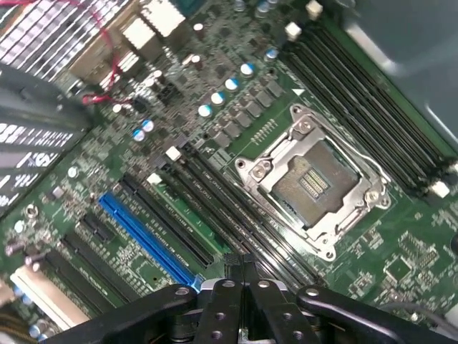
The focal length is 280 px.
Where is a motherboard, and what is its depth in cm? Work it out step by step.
Pixel: (261, 140)
Edge pixels: (50, 169), (451, 148)
Span in pixels = √((451 − 50)² + (169 − 148)²) = 402 px
Real span ≈ 29.6 cm
Depth = focal length × real span ÷ span in pixels = 280 × 29.6 ÷ 402 = 20.6 cm
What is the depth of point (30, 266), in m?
0.205
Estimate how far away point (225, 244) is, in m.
0.209
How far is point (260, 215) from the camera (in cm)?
20.7
